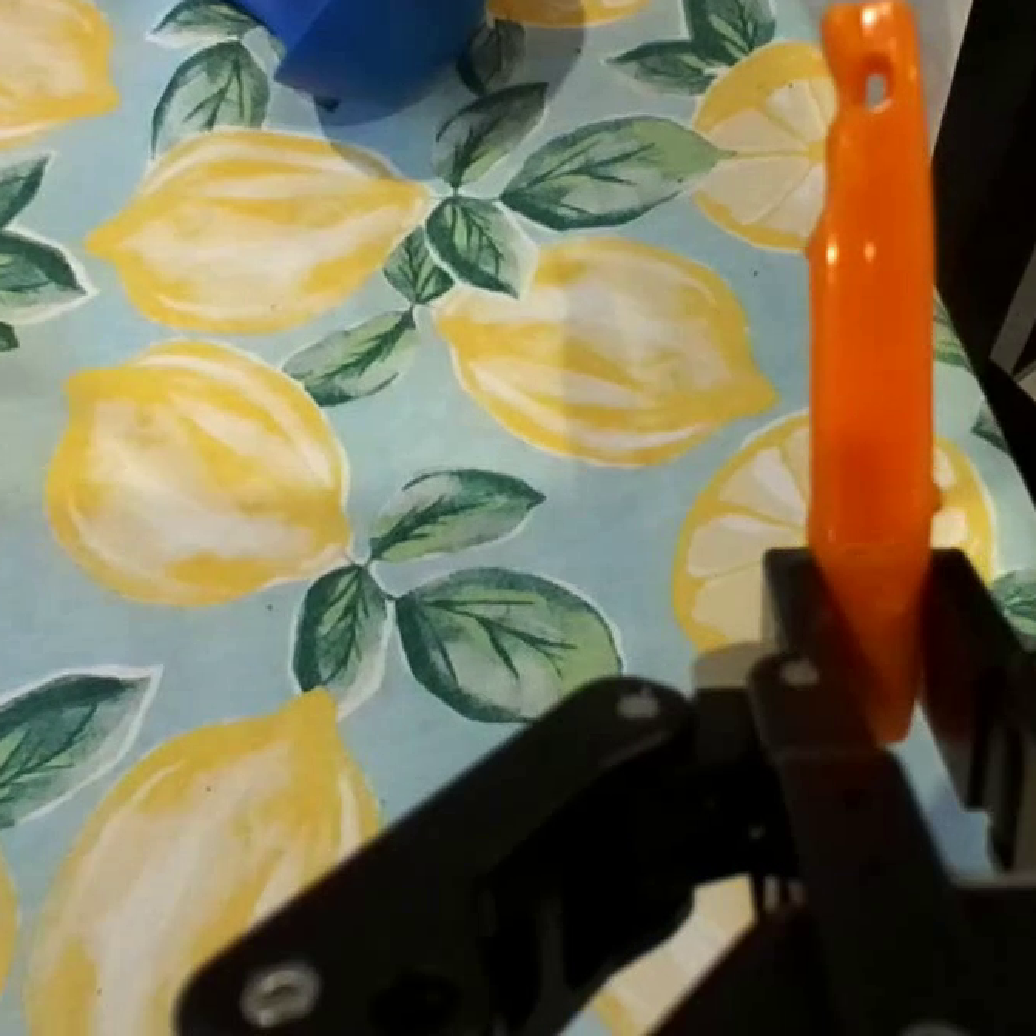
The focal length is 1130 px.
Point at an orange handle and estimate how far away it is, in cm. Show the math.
Pixel: (870, 252)
Edge pixels: (813, 370), (931, 370)
Apparent span = 931 - 813 = 118 px
Physical span ≈ 1.6 cm
Depth = focal length · physical span / apparent span = 1130 · 1.6 / 118 = 15.3 cm
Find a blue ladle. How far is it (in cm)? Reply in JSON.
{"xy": [370, 20], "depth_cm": 28.6}
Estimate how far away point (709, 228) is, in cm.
31.1
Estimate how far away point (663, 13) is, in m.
0.345
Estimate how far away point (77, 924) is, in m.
0.241
